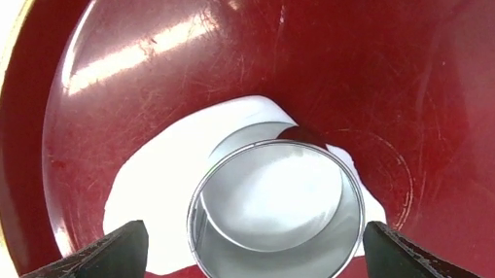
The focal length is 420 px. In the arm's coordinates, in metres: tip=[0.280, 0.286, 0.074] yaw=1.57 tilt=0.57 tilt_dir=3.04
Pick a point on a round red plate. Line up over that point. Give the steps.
Round red plate: pixel (468, 52)
Spot straight below the gripper: (250, 185)
Gap right in the image: about 0.097 m
Gap up in the image: about 0.060 m
Image right, in the arm's axes = (cos(yaw), sin(yaw)) = (cos(1.57), sin(1.57)) = (0.001, 1.000)
Image up, in the arm's axes = (-sin(yaw), cos(yaw)) = (-1.000, 0.001)
Move = gap right * image right + gap up * image up = 0.097 * (0.001, 1.000) + 0.060 * (-1.000, 0.001) = (-0.060, 0.097) m
New position = tip + move = (0.280, 0.286) + (-0.060, 0.097) = (0.220, 0.383) m
Length of the move = sqrt((-0.060)^2 + 0.097^2) = 0.114 m
Lined up before moving (within 0.02 m)? 0.114 >= 0.02, so no
